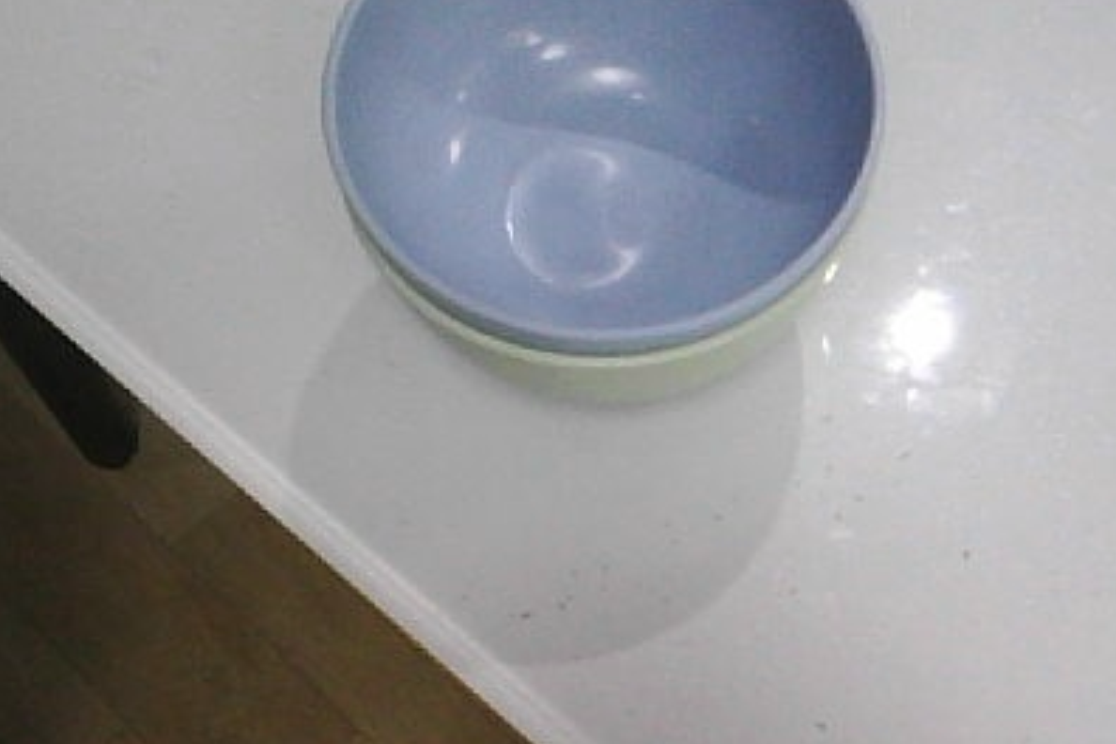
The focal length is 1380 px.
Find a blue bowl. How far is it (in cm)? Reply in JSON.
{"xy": [604, 119], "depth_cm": 39.5}
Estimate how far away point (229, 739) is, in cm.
115.5
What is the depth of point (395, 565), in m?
0.367
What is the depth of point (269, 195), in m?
0.414
